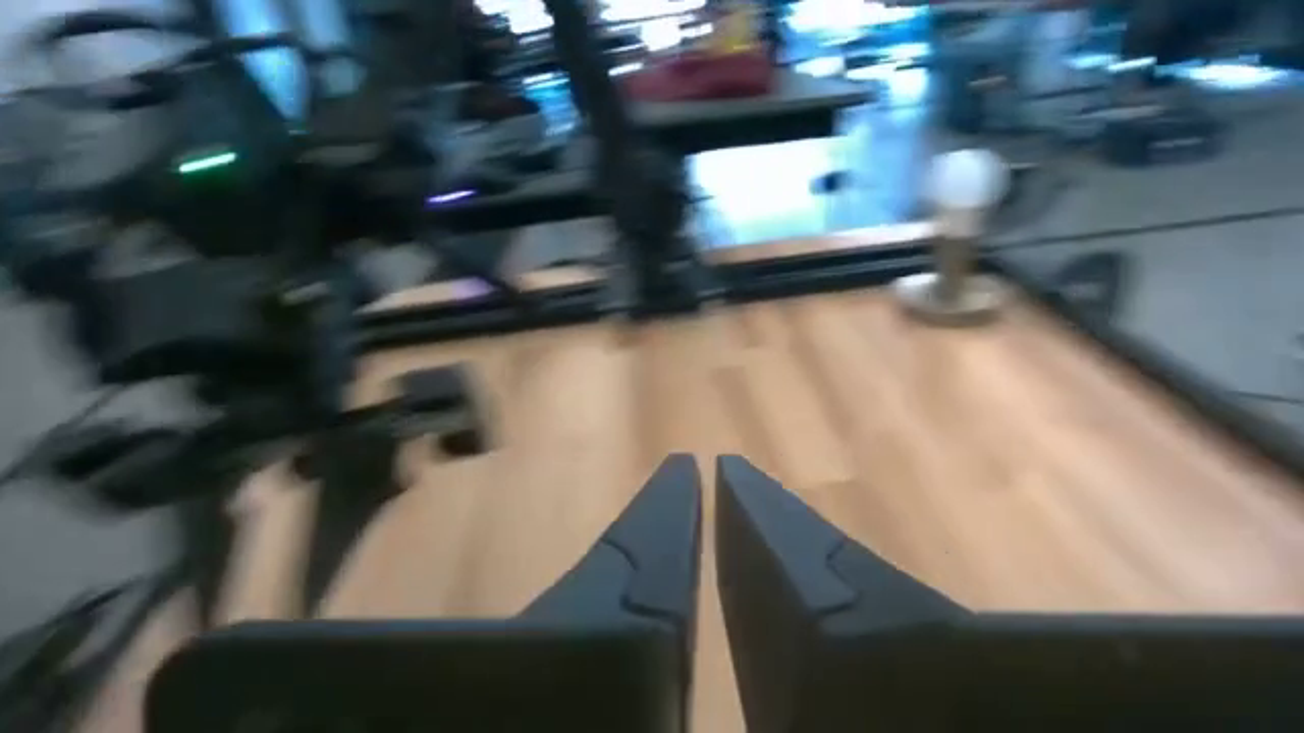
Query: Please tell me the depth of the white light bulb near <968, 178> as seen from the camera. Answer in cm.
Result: About 58.3cm.
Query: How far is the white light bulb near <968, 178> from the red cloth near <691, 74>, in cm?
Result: About 58.3cm.
